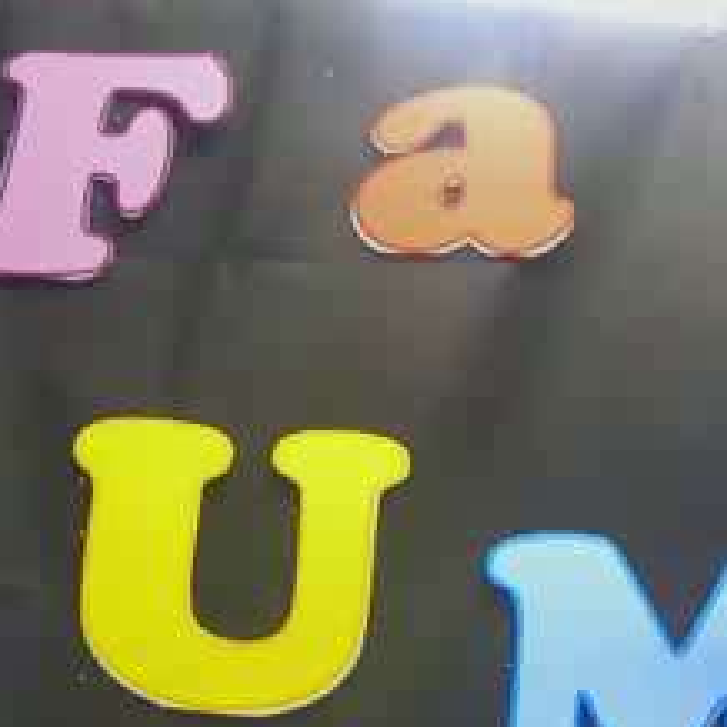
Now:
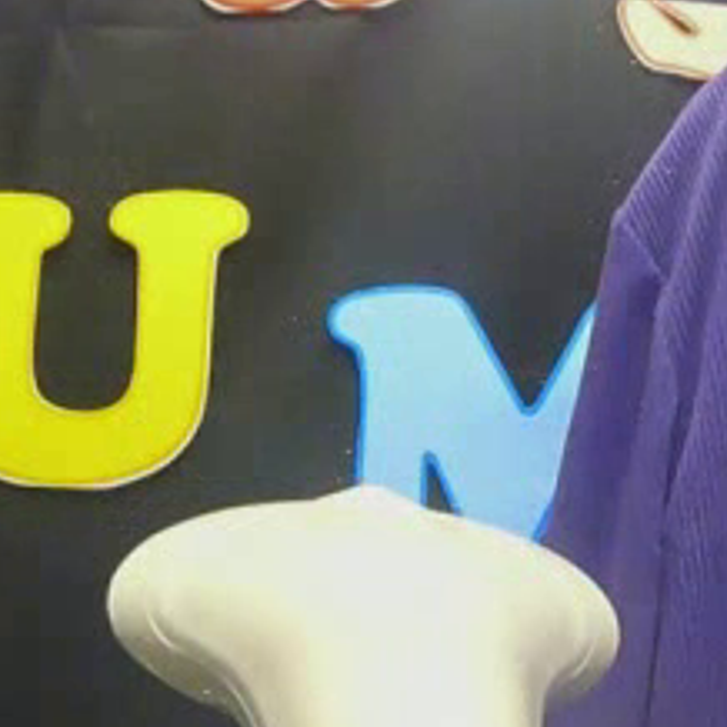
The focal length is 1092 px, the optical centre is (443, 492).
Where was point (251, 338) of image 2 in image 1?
[410, 578]
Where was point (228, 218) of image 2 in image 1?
[389, 461]
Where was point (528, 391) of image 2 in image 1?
[677, 635]
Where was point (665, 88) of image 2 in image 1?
out of view
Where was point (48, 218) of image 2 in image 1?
[210, 449]
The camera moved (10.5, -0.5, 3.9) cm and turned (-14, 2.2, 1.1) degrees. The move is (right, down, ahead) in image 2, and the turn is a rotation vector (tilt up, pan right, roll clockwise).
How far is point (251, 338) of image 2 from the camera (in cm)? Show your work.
In image 1: (410, 578)
Lens distortion: too large to triangulate
Depth by eye ≈ 100.6 cm
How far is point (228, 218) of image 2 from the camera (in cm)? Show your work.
In image 1: (389, 461)
Lens distortion: too large to triangulate
Depth by eye ≈ 99.9 cm
